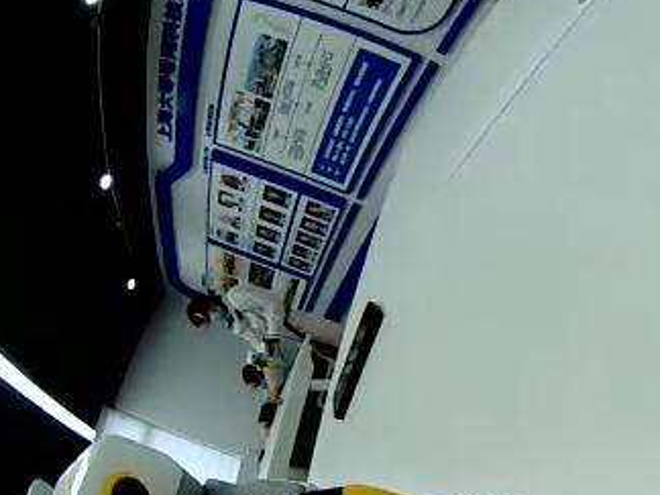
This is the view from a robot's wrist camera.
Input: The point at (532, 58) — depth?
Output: Roughly 37.0cm from the viewpoint.
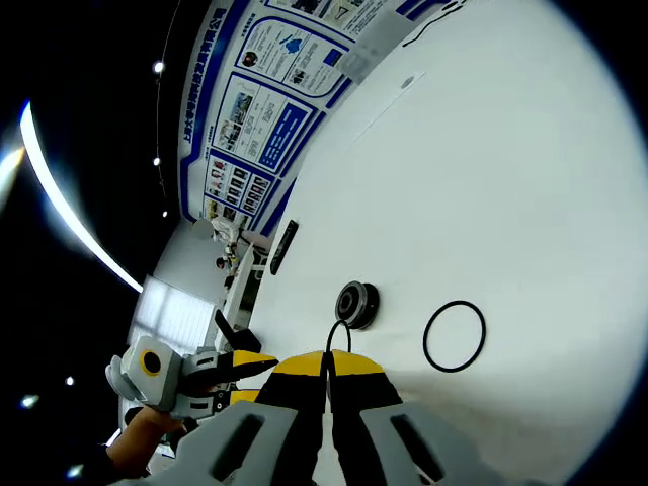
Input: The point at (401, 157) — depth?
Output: Roughly 23.9cm from the viewpoint.
